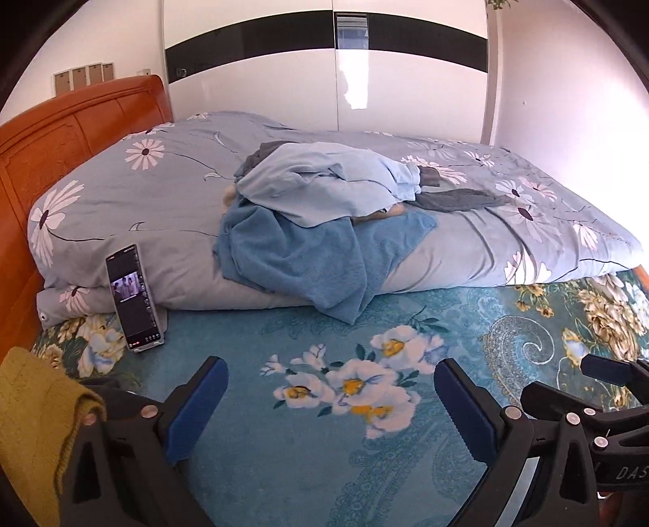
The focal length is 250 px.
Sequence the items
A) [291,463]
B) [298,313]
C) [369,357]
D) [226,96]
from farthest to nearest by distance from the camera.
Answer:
[226,96] > [298,313] > [369,357] > [291,463]

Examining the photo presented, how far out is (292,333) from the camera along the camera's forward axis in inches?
13.20

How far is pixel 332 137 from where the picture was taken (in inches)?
36.20

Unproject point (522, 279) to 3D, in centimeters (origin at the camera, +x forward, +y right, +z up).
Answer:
(34.5, 34.6, 1.0)

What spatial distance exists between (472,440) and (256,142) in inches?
40.48

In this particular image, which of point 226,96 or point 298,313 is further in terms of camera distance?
point 226,96

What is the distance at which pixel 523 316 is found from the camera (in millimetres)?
311

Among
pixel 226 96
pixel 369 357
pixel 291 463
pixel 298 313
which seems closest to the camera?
pixel 291 463

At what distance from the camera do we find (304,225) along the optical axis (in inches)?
13.73

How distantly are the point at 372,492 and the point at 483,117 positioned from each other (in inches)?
71.37

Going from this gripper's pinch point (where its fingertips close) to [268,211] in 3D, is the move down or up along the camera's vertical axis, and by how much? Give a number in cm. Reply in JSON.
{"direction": "up", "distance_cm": 13.7}

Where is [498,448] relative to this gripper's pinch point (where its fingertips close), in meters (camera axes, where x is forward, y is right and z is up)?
(-0.080, 0.053, -0.015)

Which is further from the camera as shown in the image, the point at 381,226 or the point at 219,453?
the point at 381,226

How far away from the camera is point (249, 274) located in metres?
0.322

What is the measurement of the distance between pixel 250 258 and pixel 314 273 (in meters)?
0.089

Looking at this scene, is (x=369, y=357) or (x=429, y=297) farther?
(x=429, y=297)

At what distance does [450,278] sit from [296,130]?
3.461 feet

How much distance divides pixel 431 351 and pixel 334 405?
14.1 cm

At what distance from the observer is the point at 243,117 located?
0.888m

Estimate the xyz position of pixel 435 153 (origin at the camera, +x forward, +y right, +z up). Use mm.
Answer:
(784, 403, 494)

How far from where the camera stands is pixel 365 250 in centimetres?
36.6

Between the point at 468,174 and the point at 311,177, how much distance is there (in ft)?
1.900

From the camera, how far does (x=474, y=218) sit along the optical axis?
1.410ft

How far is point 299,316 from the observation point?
35.4 cm

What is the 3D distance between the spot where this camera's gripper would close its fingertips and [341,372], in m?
0.177

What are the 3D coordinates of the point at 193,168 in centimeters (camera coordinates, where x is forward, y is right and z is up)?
(60.6, -39.9, 34.7)

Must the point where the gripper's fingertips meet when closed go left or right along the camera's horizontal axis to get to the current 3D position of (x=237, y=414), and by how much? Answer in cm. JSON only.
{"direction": "left", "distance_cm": 10.7}
